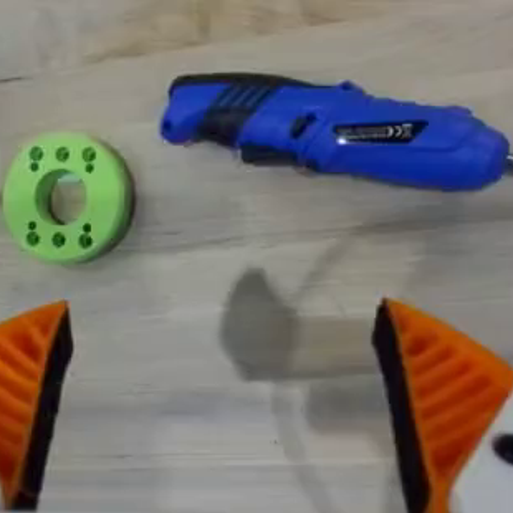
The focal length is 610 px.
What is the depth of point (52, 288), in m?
0.428
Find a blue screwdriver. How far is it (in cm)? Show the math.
Position in the image: (326, 129)
Edge pixels: (169, 104), (510, 152)
Apparent span = √((510 − 169)² + (152 − 104)²) = 344 px
Actual span ≈ 19.7 cm
Distance from the camera = focal length × actual span / apparent span = 610 × 19.7 / 344 = 34.9 cm
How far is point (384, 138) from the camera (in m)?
0.337
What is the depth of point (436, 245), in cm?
37.3
